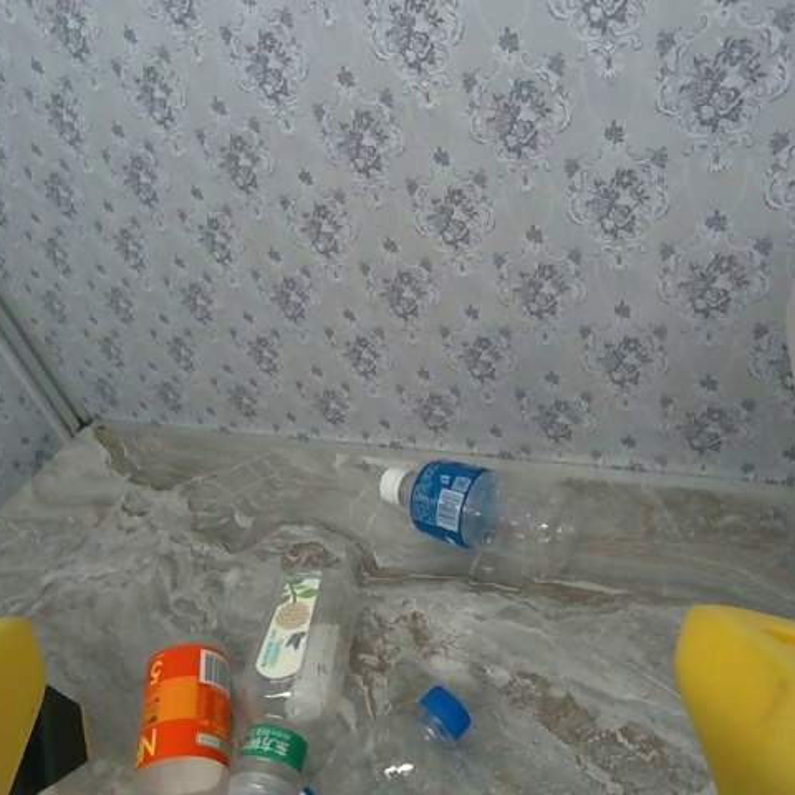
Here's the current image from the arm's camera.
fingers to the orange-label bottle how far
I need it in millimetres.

373 mm

